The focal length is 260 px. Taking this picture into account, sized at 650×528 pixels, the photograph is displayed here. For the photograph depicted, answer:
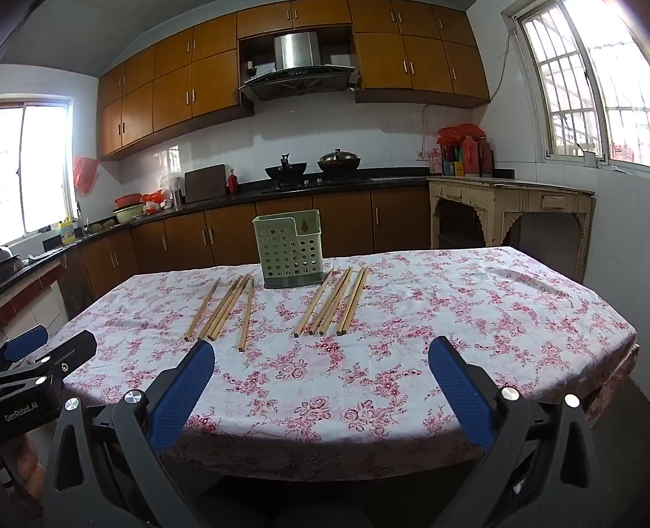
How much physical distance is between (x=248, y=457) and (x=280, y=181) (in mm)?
1817

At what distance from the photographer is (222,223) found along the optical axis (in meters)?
1.669

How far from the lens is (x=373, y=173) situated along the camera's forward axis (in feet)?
6.872

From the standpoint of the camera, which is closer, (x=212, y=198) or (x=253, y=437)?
(x=253, y=437)

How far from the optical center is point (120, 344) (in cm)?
33.4

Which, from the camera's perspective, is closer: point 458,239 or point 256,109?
point 458,239

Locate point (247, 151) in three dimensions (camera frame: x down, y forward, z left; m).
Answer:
(-0.990, 2.035, 0.675)

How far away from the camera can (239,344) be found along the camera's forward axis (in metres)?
0.347

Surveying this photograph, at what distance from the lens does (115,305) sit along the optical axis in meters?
0.480

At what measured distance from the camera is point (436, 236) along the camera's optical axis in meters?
1.596

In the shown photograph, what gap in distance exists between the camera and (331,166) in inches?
69.55

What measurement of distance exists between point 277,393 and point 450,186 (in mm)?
1321

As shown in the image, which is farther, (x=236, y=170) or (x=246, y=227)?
(x=236, y=170)

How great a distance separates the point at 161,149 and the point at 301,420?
2718 mm

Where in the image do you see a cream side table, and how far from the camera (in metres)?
[511, 200], 0.817 metres

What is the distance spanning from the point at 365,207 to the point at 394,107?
1095 millimetres

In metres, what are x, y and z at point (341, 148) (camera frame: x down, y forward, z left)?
(-0.983, 2.033, -0.138)

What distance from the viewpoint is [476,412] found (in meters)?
0.065

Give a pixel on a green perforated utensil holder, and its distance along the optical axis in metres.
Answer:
(290, 249), 0.503 metres
